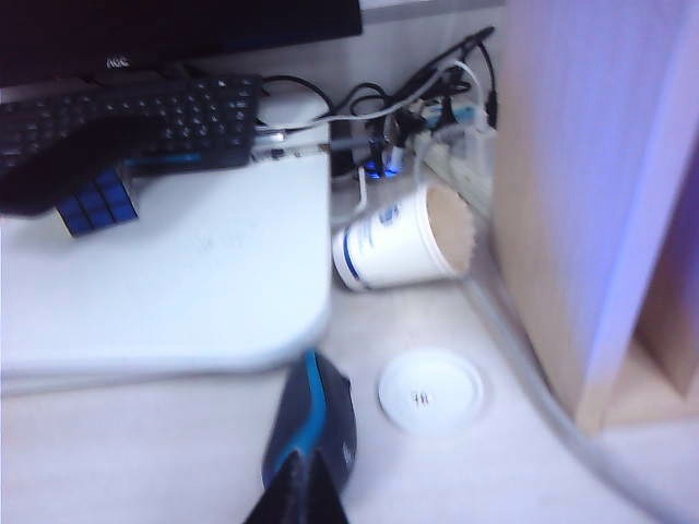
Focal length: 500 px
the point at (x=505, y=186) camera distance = 0.40 meters
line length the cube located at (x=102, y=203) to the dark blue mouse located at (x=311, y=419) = 0.29 meters
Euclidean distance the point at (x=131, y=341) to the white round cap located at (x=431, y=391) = 0.20 meters
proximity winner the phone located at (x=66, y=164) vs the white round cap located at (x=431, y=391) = the white round cap
